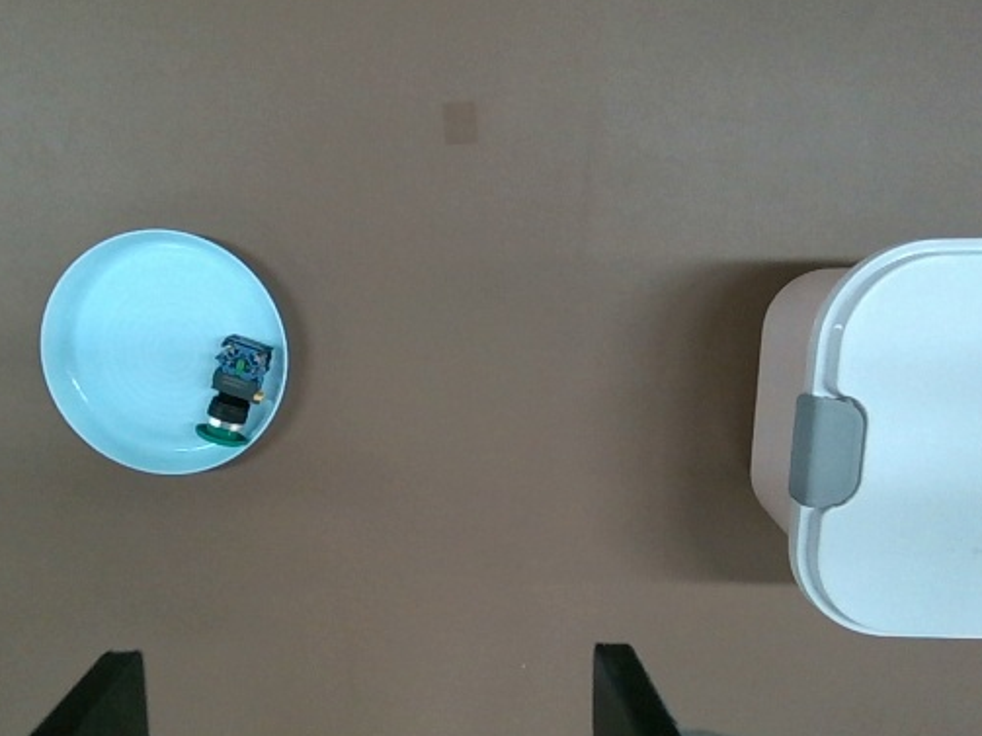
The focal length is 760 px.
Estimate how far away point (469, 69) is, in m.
0.541
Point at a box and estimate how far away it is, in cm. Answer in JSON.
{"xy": [934, 463], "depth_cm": 43.4}
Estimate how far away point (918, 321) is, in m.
0.418
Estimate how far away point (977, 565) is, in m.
0.445
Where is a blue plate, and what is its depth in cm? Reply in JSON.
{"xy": [123, 366], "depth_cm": 57.9}
